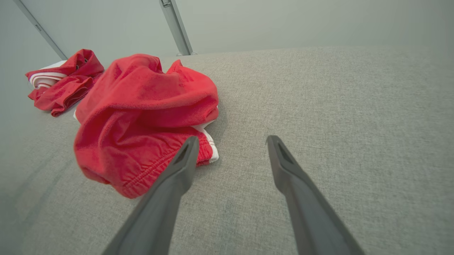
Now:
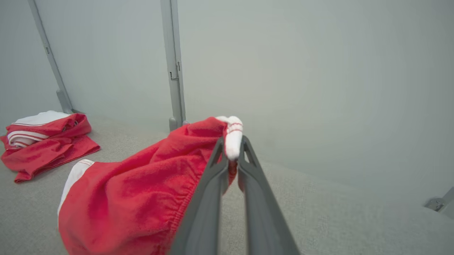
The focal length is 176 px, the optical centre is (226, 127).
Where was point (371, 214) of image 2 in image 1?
[414, 49]
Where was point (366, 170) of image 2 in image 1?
[401, 38]
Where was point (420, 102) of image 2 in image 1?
out of view
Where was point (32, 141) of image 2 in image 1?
[53, 81]
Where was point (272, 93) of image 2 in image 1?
out of view
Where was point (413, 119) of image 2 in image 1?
out of view
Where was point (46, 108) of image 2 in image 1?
hidden
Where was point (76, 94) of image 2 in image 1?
hidden
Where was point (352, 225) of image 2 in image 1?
[392, 60]
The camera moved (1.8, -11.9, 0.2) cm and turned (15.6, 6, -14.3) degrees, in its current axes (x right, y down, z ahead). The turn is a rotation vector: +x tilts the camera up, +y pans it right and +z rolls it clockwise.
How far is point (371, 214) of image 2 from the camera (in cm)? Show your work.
In image 1: (414, 49)
Lens distortion: too large to triangulate
Estimated depth ≈ 28.0 cm
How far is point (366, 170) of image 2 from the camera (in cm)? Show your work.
In image 1: (401, 38)
Lens distortion: too large to triangulate
Estimated depth ≈ 51.4 cm
